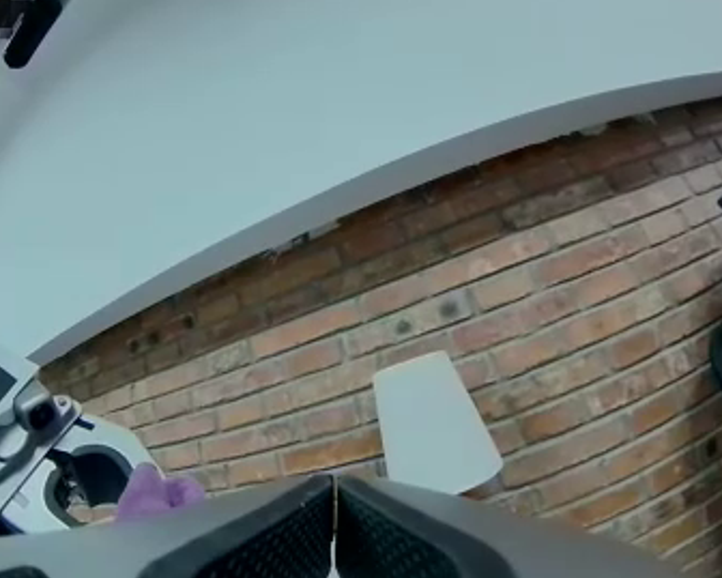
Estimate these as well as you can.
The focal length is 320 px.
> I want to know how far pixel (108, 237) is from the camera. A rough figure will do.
0.62 m
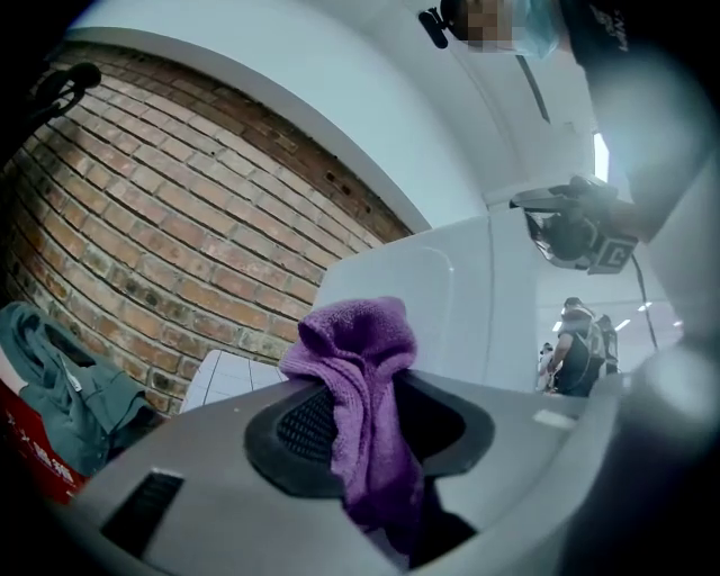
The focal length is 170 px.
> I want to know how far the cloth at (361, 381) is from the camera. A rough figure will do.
0.08 m
